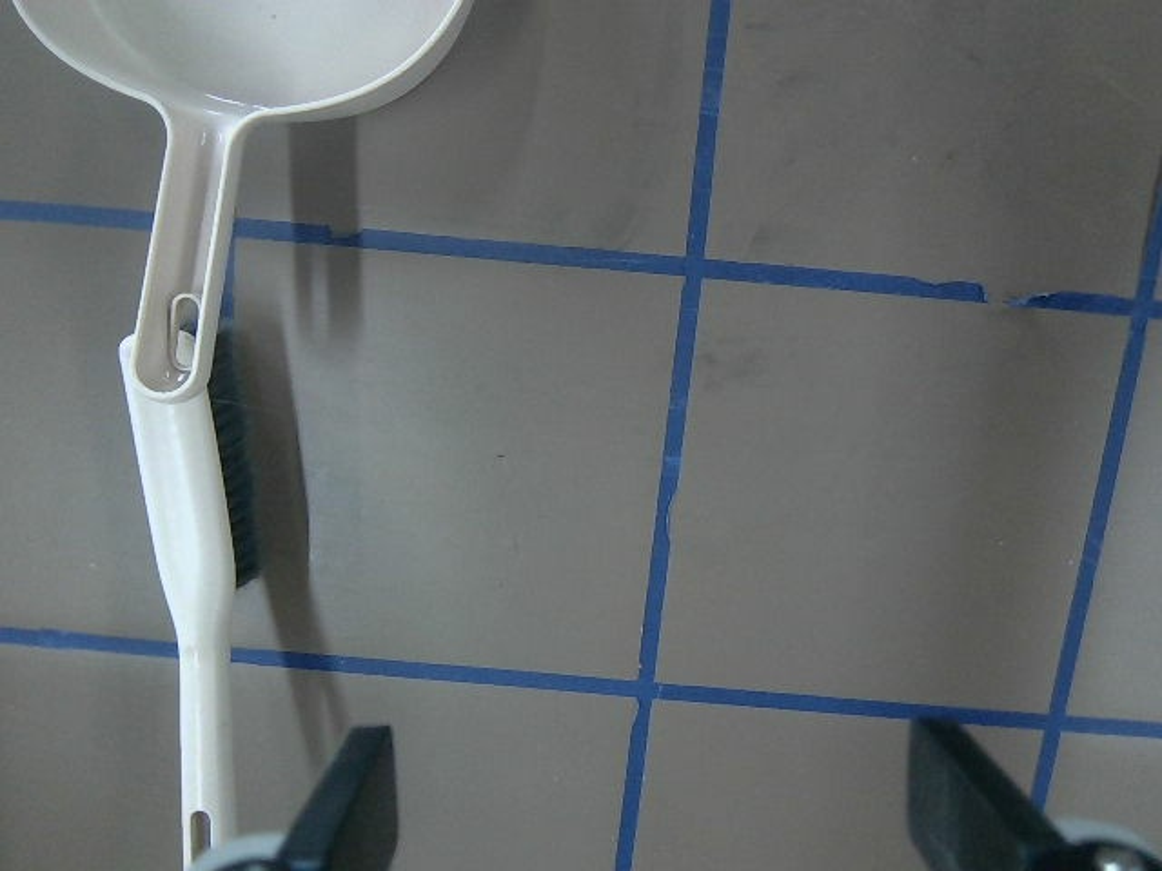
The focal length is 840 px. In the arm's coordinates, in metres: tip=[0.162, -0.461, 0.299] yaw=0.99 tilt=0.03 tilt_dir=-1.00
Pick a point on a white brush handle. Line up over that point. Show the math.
White brush handle: pixel (175, 440)
Spot straight below the gripper: (615, 475)
Offset right in the picture ≈ -0.211 m
Offset up in the picture ≈ 0.029 m
Picture right, in the arm's axes = (cos(yaw), sin(yaw)) = (cos(0.99), sin(0.99)) = (0.549, 0.836)
Picture up, in the arm's axes = (-sin(yaw), cos(yaw)) = (-0.836, 0.549)
Move = offset right × picture right + offset up × picture up = -0.211 × (0.549, 0.836) + 0.029 × (-0.836, 0.549) = (-0.140, -0.160) m
New position = tip + move = (0.162, -0.461) + (-0.140, -0.160) = (0.022, -0.621) m
Length of the move = √((-0.140)² + (-0.160)²) = 0.213 m
Lined up before moving (within 0.02 m)? 0.213 ≥ 0.02, so no
